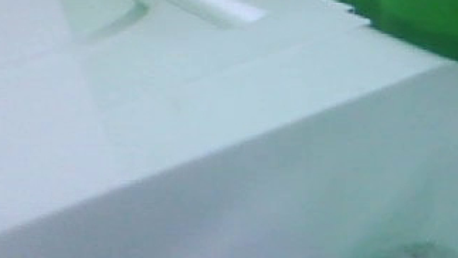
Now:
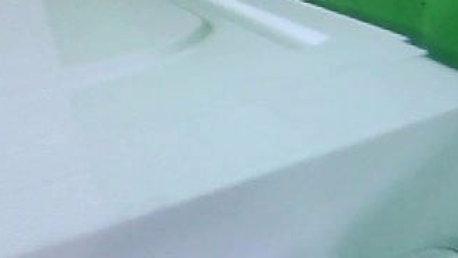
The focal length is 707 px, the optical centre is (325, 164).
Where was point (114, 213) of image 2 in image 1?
out of view
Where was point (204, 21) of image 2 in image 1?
[139, 4]
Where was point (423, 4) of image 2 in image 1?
out of view
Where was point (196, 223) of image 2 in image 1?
[47, 254]
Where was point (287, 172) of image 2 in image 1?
[167, 182]
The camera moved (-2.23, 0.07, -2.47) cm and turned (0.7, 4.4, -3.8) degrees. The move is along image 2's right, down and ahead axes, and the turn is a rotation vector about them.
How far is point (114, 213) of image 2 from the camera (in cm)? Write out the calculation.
Same point in image 1: out of view, so can't triangulate
Depth: about 10.8 cm
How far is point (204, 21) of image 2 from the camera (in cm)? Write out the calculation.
Same point in image 1: (139, 4)
Lens distortion: small
Without the rotation = (139, 4) rotated by (-0.7, -4.4, 3.8) degrees = (91, -5)
Parallax in x = 91 - 204 = -113 px
Pixels from centre = 91 - 325 = -234 px
Depth = (focal length * move right - pixels from centre * move ahead) / parallax = (707 * (-2.23) - (-234) * (-2.47)) / (-113) = (-1576.61 - 577.98) / (-113) = -2154.59 / (-113) = 19.1 cm
